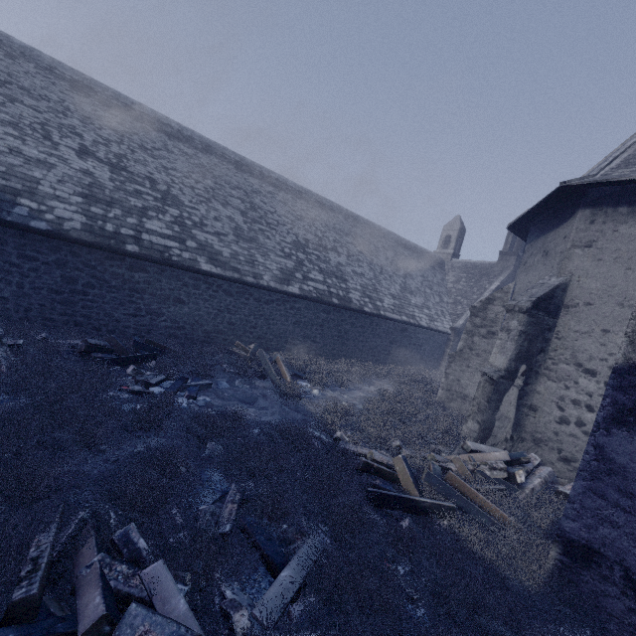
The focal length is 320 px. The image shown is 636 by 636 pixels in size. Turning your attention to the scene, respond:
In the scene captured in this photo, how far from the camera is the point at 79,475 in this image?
161 inches

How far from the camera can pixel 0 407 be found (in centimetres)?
458

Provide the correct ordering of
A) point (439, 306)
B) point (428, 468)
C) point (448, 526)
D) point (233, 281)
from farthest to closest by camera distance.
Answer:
point (439, 306), point (233, 281), point (428, 468), point (448, 526)

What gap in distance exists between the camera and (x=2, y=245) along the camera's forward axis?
7703 millimetres

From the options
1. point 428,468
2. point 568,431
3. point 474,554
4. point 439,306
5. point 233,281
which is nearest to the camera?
point 474,554

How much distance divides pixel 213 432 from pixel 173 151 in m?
12.9

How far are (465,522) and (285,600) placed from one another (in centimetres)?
292

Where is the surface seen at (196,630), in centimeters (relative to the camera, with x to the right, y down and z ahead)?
(-90, 232, 236)

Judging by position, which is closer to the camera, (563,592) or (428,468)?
(563,592)

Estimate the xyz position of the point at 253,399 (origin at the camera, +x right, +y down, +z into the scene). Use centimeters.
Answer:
(-163, 209, 809)

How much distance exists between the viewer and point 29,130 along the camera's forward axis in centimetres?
943

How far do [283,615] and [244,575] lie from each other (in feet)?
2.30

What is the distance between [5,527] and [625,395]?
6.64m

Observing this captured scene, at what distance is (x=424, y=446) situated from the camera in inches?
274

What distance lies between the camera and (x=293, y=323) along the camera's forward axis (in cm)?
1311

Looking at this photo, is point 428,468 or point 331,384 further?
point 331,384

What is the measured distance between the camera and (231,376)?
30.1 feet

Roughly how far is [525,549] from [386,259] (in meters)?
17.6

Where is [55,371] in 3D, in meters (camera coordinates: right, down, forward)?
(-5.19, 1.05, 6.28)

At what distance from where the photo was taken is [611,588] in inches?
144

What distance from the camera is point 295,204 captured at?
696 inches

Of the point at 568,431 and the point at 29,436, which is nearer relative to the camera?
the point at 29,436

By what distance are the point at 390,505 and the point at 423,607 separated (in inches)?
54.9
